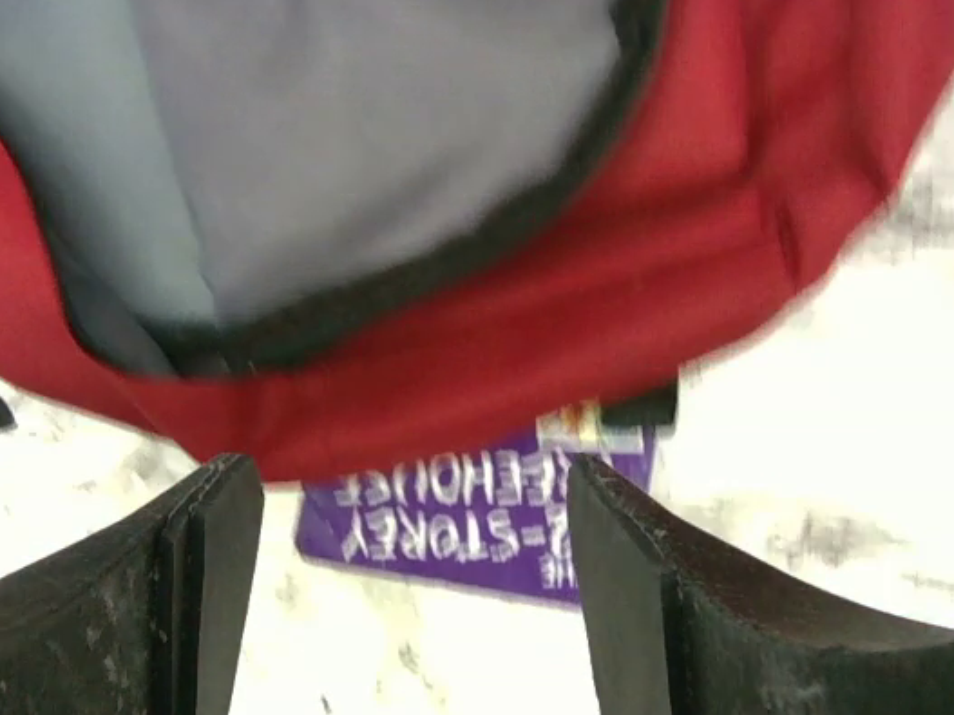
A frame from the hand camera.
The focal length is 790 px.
Question: To get the book over to the bag located at [791, 131], would it have to go right or left in the image?
A: right
B: left
Answer: A

Question: With the bag located at [791, 131] as the fixed target, is the book moved down or up in the image?
A: up
B: down
Answer: A

